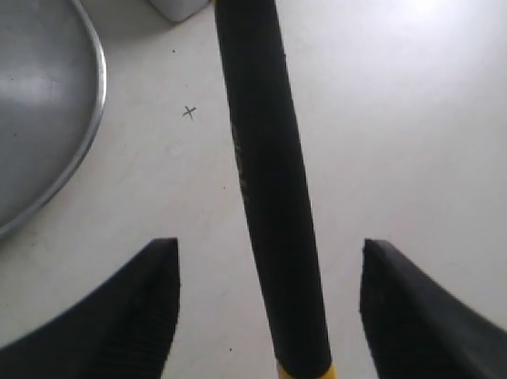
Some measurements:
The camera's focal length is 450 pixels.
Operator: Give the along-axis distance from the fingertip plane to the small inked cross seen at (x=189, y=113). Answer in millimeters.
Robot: 161mm from the fingertips.
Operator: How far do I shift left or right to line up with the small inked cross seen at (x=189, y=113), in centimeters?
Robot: 5.1cm to the left.
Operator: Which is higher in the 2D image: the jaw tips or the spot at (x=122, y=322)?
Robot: The jaw tips are higher in the 2D image.
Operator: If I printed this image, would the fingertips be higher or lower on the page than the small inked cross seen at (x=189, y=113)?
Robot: In the image, the fingertips appear lower than the small inked cross seen at (x=189, y=113).
